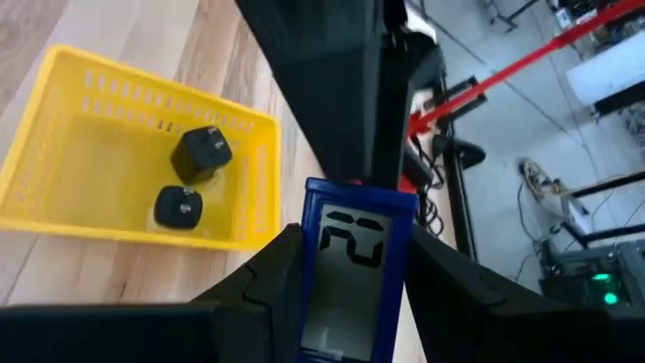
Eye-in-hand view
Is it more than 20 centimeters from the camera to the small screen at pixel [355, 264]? Nope.
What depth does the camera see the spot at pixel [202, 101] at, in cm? About 24.2 centimeters.
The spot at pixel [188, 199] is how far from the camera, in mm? About 219 millimeters.
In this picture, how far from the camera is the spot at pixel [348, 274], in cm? About 9.4 centimeters.
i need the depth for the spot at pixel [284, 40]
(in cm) About 8.6 centimeters.
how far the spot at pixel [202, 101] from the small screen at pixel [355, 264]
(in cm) About 19.7 centimeters.
